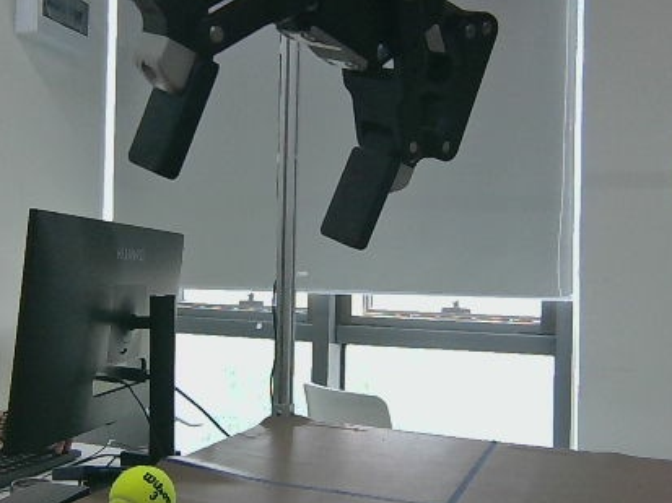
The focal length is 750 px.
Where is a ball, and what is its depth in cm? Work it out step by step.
Pixel: (142, 498)
Edge pixels: (109, 500), (174, 500)
Size in pixels = 174 − 109 = 65 px
Physical size ≈ 6.6 cm
Depth = focal length × physical size ÷ size in pixels = 750 × 6.6 ÷ 65 = 76.2 cm
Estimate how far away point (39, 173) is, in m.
2.572
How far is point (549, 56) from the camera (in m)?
2.410
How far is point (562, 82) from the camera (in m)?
2.393
